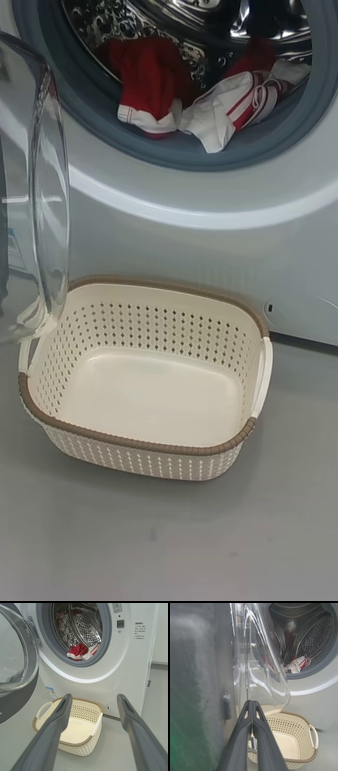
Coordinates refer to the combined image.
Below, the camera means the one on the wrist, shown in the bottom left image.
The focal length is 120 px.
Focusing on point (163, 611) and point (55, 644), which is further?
point (163, 611)

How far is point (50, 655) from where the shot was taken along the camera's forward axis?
59.3 centimetres

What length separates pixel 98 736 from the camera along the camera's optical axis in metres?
0.494

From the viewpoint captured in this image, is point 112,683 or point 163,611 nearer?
point 112,683

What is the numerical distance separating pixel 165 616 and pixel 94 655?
2.125ft

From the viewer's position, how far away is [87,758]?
454mm

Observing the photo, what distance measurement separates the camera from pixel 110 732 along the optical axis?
544mm

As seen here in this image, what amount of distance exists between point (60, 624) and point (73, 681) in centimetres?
27.6

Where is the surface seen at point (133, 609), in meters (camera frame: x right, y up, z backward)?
(0.137, 0.216, -0.322)

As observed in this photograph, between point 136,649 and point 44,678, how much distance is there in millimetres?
530

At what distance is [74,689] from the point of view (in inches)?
24.71

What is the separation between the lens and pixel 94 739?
1.484 feet

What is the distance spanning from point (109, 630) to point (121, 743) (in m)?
0.457

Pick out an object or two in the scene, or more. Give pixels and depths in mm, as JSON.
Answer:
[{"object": "clothes", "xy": [78, 649], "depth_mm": 601}]

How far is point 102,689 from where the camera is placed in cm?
52.8

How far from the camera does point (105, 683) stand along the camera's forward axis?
500 millimetres

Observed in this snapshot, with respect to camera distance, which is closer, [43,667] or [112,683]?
[112,683]

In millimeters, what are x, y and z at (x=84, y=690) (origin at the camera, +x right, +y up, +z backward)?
(4, -19, -591)
